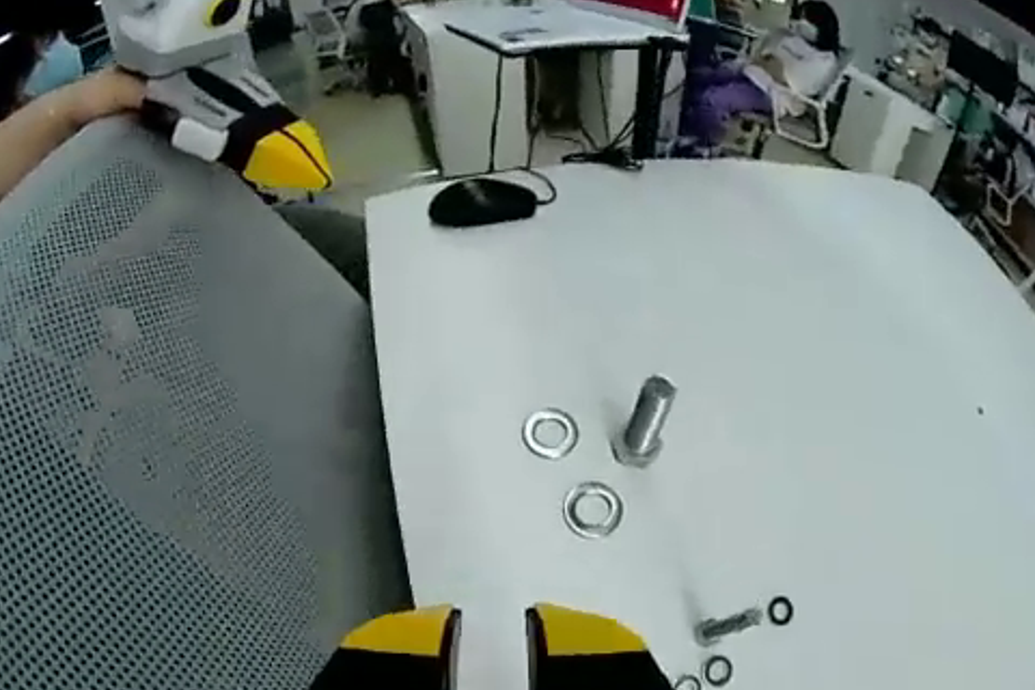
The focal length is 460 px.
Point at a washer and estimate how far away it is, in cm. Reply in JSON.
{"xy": [546, 421], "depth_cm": 30.3}
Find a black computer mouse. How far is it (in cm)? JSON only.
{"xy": [475, 201], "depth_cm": 43.1}
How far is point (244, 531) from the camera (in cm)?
18.7
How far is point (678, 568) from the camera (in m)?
0.238
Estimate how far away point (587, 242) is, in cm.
41.5
